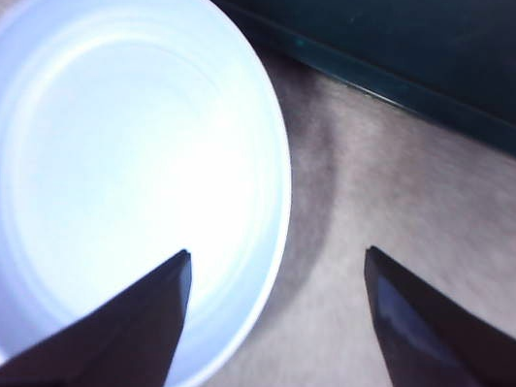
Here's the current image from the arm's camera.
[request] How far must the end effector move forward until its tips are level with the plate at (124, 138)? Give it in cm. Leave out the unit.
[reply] 10.9
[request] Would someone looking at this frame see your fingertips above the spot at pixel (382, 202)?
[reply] no
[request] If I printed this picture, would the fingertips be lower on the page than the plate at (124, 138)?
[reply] yes
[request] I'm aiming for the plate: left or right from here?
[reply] left
